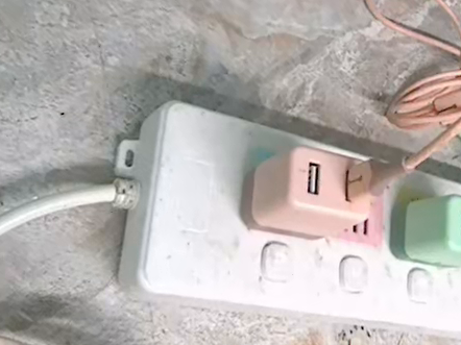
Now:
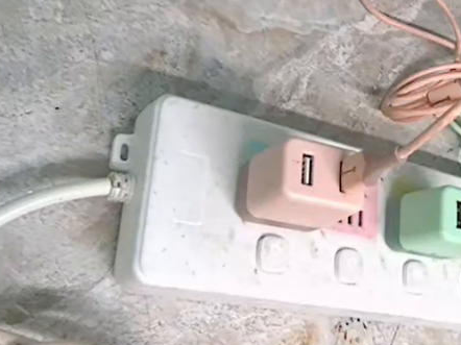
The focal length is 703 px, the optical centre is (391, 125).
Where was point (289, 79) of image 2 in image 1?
[294, 85]
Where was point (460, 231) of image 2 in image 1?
out of view
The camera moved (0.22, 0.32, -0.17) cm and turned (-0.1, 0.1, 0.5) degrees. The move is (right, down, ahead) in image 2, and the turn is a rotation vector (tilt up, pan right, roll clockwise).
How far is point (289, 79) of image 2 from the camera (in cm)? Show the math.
Same point in image 1: (294, 85)
Lens distortion: small
Without the rotation = (294, 85) rotated by (0.1, -0.1, -0.5) degrees = (292, 85)
Disparity in y = 85 − 79 = 6 px, too small to triangulate
Depth ≈ 38.7 cm
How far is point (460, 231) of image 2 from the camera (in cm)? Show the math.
Same point in image 1: out of view, so can't triangulate
Depth ≈ 33.3 cm
